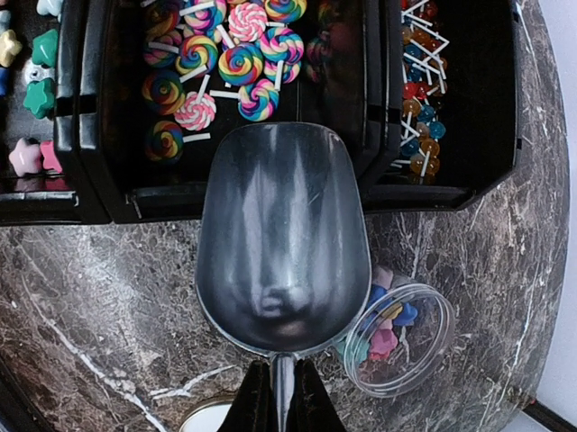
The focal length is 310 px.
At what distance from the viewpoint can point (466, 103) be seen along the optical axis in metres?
0.188

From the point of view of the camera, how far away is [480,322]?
0.294 m

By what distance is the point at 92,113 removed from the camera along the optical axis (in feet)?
0.295

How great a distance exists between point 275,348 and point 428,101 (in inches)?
8.40

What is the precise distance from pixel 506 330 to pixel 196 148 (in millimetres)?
431

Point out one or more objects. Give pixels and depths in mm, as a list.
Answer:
- empty scoop (281, 226): 92 mm
- tray (83, 136): 91 mm

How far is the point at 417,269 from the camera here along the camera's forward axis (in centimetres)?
24.6

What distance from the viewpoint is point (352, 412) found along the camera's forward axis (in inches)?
10.09

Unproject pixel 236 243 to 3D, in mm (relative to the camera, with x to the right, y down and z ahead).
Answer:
(-13, 8, 92)

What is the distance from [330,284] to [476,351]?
347 mm

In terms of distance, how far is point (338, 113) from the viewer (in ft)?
0.460

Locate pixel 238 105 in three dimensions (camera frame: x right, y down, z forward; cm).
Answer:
(-2.5, -6.6, 17.5)

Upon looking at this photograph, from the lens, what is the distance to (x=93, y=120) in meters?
0.091

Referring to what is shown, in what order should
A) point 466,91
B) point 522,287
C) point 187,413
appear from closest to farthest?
point 466,91, point 187,413, point 522,287

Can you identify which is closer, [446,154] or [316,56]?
[316,56]

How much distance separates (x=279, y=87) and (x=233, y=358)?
0.618 ft

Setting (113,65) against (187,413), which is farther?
(187,413)

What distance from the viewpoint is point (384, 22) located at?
0.359ft
